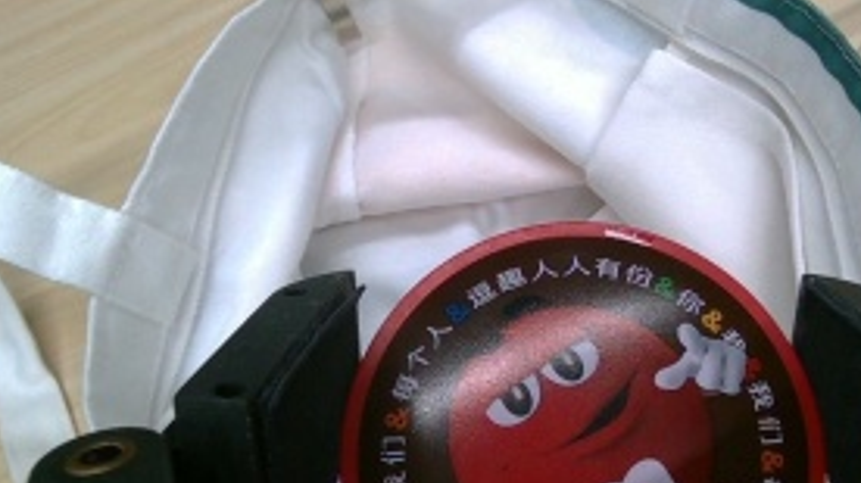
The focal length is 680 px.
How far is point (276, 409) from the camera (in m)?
0.07
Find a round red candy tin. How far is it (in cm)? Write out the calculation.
Location: (581, 459)
Opposite edges: (344, 458), (822, 458)
Span in pixels = 822 − 344 = 478 px
Physical span ≈ 5.4 cm
Distance = focal length × physical span ÷ span in pixels = 680 × 5.4 ÷ 478 = 7.7 cm
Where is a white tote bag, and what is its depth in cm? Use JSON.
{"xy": [447, 95], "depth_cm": 26.8}
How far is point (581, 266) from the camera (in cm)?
8.2
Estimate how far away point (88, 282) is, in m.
0.18
